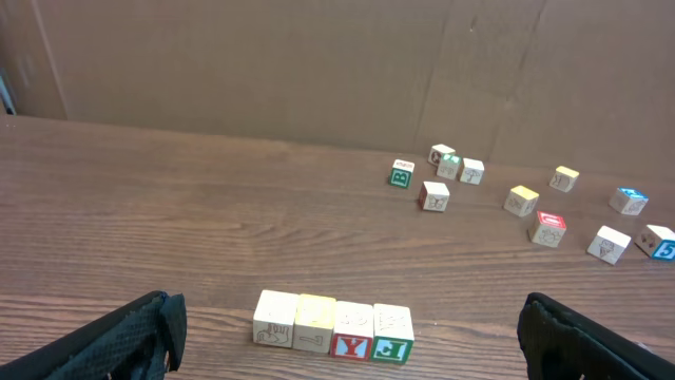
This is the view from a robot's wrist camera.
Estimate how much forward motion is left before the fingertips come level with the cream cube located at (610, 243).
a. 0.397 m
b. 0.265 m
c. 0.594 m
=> b.
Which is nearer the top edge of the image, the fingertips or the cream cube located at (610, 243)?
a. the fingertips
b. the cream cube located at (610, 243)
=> b.
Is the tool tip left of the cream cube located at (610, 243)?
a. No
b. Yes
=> b.
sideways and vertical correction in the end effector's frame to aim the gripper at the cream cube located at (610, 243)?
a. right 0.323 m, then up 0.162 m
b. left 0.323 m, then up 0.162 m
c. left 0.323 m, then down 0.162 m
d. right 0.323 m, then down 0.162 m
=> d.
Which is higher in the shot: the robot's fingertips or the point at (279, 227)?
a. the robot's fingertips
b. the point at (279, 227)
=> b.
